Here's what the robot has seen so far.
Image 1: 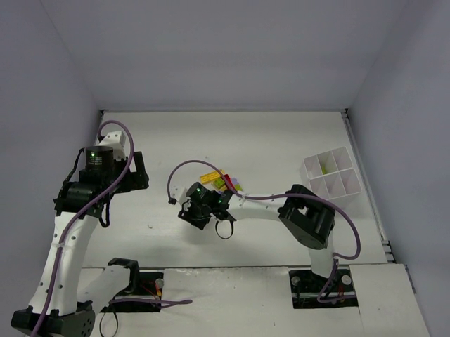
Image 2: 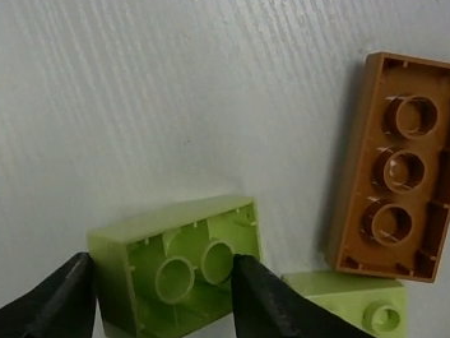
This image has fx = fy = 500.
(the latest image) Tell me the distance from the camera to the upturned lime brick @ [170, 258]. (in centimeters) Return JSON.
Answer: {"result_cm": 12.8}
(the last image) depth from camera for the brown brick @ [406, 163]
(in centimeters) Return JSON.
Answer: {"result_cm": 15.5}
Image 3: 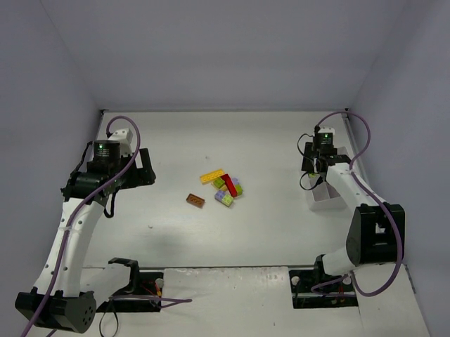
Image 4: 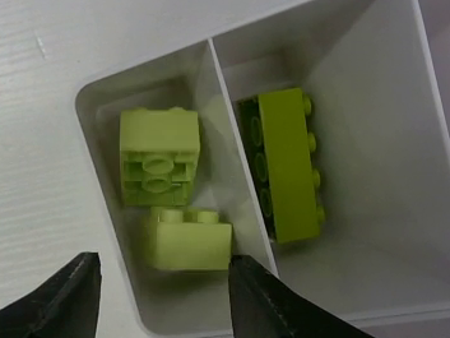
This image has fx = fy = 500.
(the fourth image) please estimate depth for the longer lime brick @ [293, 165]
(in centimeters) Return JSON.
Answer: {"result_cm": 21.4}
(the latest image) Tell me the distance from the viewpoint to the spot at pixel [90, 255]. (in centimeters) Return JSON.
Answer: {"result_cm": 14.6}
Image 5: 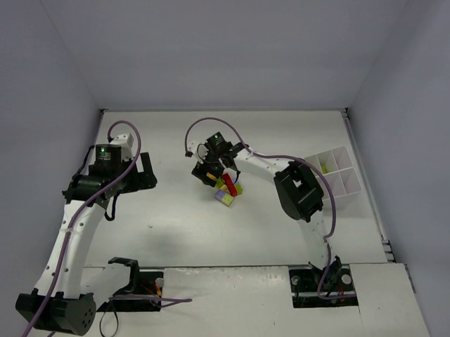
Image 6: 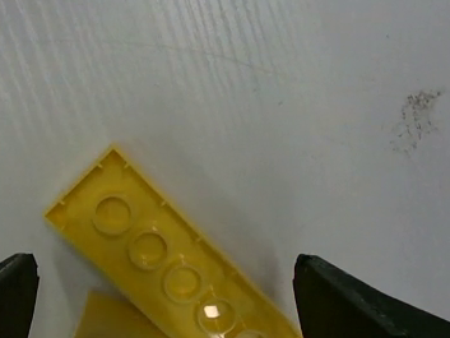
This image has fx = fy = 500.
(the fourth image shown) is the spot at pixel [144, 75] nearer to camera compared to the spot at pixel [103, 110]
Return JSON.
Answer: {"result": true}
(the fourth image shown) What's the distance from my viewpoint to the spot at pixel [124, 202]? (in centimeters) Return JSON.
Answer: {"result_cm": 20.4}
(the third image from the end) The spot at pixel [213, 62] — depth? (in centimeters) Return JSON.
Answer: {"result_cm": 15.0}
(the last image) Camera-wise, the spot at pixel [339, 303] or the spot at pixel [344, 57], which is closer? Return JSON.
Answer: {"result": "spot at pixel [339, 303]"}
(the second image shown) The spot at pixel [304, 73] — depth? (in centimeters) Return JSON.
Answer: {"result_cm": 15.2}
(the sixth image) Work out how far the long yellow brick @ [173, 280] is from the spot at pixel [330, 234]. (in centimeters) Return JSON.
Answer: {"result_cm": 5.6}
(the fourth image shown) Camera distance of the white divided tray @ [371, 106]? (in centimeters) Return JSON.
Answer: {"result_cm": 17.5}
